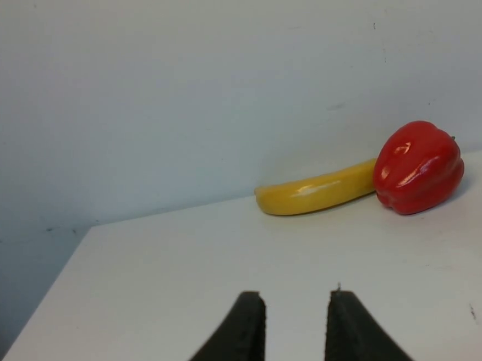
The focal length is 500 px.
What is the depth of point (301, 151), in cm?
56.9
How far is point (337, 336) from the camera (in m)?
0.10
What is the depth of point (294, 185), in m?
0.52
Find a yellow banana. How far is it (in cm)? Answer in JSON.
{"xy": [307, 195], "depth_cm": 50.7}
